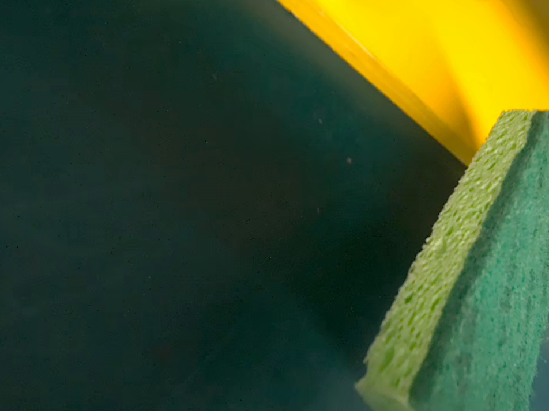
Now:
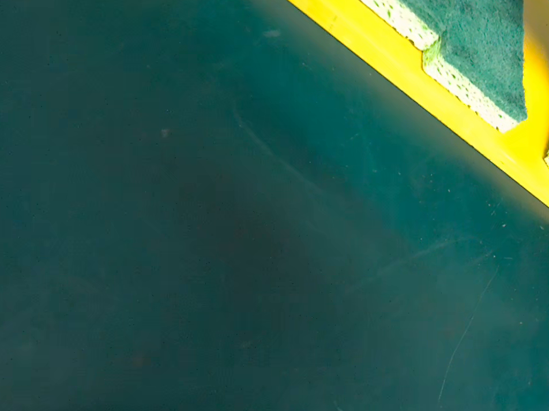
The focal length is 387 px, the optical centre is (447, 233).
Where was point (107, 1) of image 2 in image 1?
out of view
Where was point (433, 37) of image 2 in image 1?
out of view
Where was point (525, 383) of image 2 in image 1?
out of view
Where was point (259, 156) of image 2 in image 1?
out of view
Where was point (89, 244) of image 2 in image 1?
out of view
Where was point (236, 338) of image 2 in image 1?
out of view
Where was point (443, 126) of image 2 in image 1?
out of view
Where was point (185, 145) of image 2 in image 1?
out of view
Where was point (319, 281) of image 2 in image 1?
out of view
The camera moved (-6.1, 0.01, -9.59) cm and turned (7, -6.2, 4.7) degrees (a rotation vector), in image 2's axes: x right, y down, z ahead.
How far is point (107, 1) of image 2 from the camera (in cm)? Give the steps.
Same point in image 1: out of view, so can't triangulate
Depth by eye ≈ 12.7 cm
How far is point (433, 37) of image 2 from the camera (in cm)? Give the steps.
Same point in image 1: out of view, so can't triangulate
Depth by eye ≈ 20.1 cm
